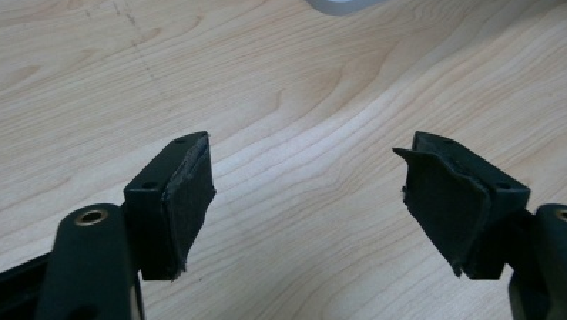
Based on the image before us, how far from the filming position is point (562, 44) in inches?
9.99

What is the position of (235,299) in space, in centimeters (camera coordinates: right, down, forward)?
(-2.2, 6.5, 14.4)

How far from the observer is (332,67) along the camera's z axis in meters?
0.224

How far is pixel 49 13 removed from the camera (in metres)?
0.235

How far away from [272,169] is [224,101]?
59 millimetres

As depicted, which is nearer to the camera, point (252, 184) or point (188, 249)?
point (188, 249)

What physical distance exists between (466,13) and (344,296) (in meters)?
0.264

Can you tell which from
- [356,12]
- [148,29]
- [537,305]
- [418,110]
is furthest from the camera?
[356,12]

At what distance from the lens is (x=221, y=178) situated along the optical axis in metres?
0.175

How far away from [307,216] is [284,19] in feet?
0.544

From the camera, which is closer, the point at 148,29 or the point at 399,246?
the point at 399,246

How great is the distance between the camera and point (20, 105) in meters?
0.191

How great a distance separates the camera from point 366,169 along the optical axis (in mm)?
183

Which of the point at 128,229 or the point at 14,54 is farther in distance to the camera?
the point at 14,54

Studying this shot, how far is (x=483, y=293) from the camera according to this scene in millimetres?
151

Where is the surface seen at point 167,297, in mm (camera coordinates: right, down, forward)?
(-54, 64, 143)

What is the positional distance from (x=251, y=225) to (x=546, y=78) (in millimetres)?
249

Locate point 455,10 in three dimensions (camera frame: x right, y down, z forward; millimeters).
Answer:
(152, -132, 269)

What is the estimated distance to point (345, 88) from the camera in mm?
214

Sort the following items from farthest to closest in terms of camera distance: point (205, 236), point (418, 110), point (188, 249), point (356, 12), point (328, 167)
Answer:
1. point (356, 12)
2. point (418, 110)
3. point (328, 167)
4. point (205, 236)
5. point (188, 249)

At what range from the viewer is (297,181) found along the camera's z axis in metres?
0.177

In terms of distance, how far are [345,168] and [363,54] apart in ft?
0.333

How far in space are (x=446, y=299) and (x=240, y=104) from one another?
16.0 cm
